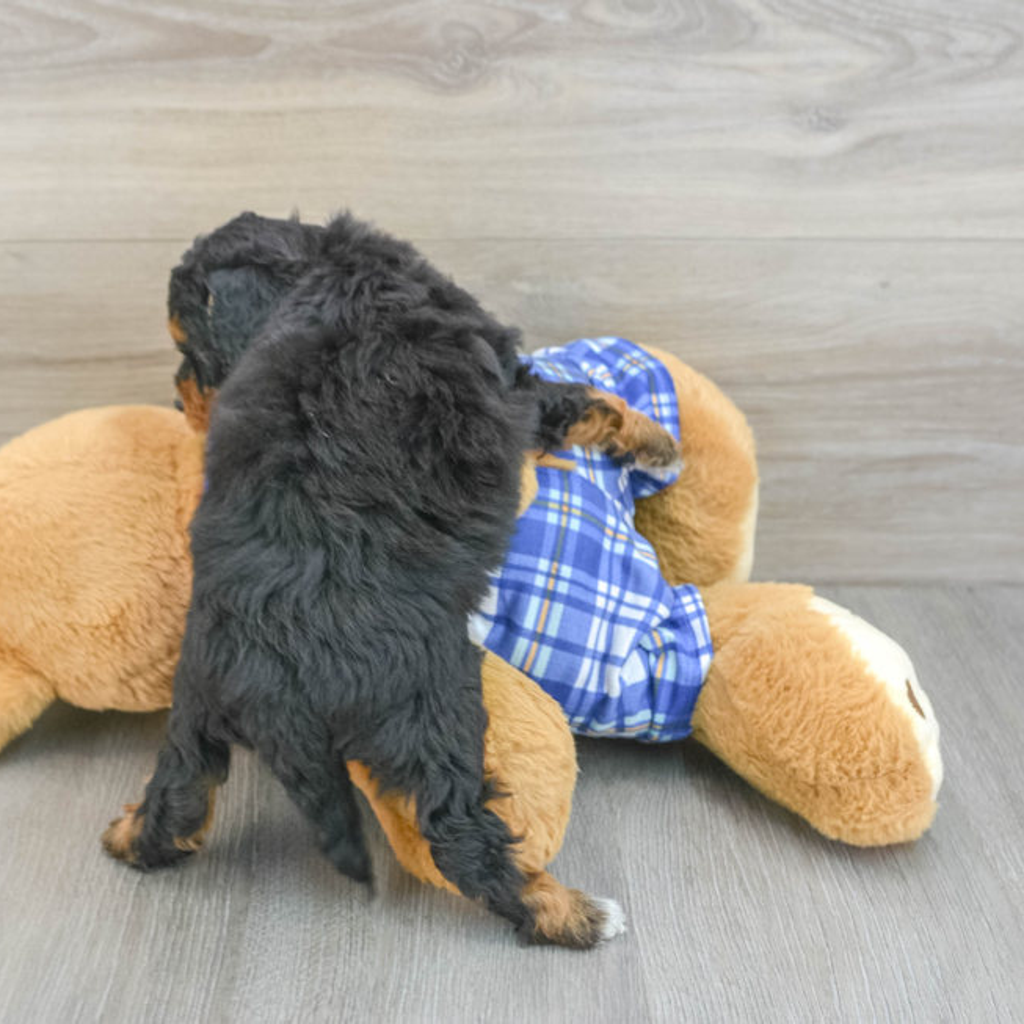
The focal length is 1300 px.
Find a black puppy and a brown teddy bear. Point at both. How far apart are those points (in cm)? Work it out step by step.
Black puppy: pixel (350, 548), depth ~ 48.8 cm
Brown teddy bear: pixel (121, 617), depth ~ 61.6 cm
Offset across the image ~ 11.8 cm
Depth offset = 61.6 - 48.8 = 12.8 cm
Total distance = sqrt(offset across the image**2 + depth offset**2) = sqrt(11.8**2 + 12.8**2) = 17.4 cm
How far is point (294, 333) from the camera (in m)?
0.507
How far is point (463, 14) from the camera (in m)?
0.647
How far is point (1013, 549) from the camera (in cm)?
77.7
